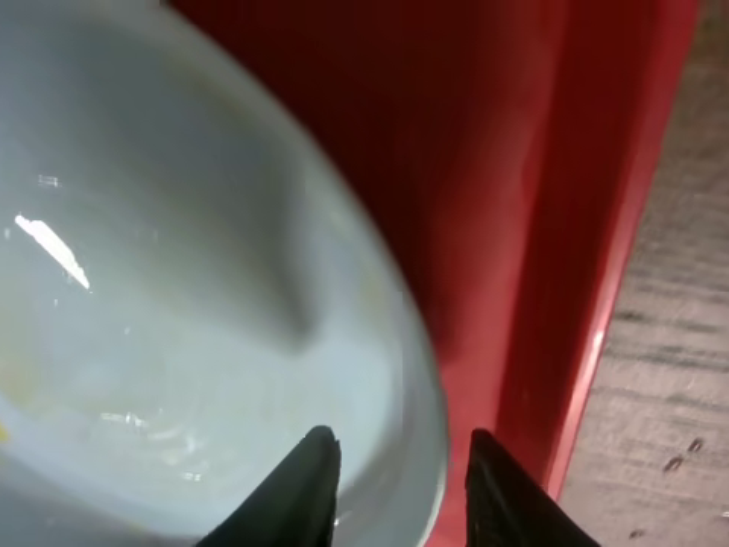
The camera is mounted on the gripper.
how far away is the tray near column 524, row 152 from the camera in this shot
8.7 cm or so.
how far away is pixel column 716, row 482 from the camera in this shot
11.1 cm or so.
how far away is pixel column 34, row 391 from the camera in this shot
15.0 cm or so.
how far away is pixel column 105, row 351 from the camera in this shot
13.7 cm or so.
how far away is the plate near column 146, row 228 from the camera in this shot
11.5 cm or so.
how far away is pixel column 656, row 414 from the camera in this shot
10.7 cm or so.
